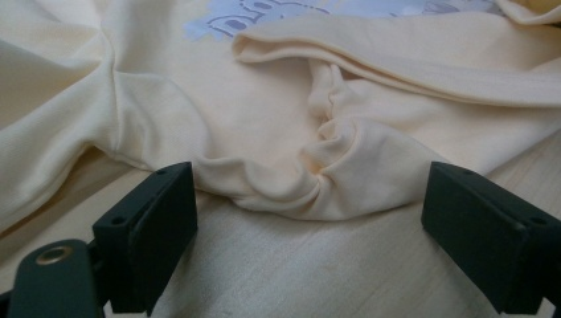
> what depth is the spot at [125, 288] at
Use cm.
6.2 centimetres
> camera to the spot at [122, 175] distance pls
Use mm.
111 millimetres
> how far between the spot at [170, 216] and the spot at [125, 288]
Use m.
0.018 metres
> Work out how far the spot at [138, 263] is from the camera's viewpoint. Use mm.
61 millimetres
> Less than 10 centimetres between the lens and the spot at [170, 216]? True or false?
true
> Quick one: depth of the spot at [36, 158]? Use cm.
9.5 centimetres
